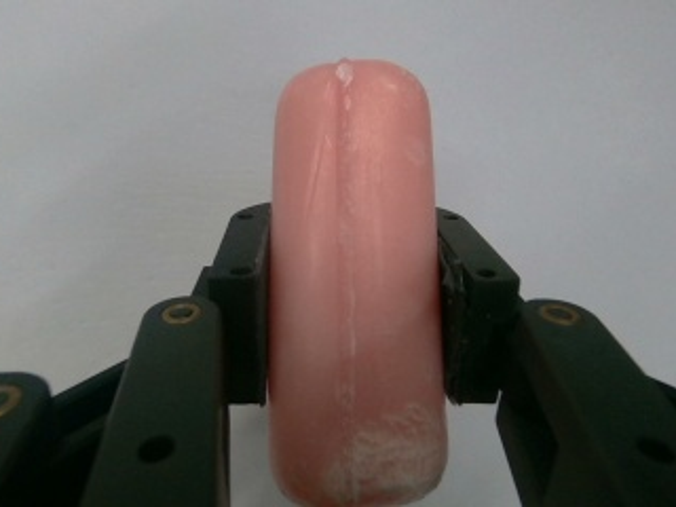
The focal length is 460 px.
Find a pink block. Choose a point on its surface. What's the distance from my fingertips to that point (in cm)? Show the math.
Where the fingertips would meet: at (335, 233), depth ≈ 10.8 cm
Pink block: at (355, 398), depth ≈ 7.6 cm
Forward = object depth - fingertip depth = 7.6 - 10.8 = -3.2 cm
Right of the fingertips ≈ 0.2 cm
Down from the fingertips ≈ 2.9 cm
Total distance = √(forward² + right² + down²) = √((-3.2)² + 0.2² + 2.9²) = 4.3 cm
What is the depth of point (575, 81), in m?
0.17
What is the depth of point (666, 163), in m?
0.17
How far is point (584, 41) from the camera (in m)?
0.18
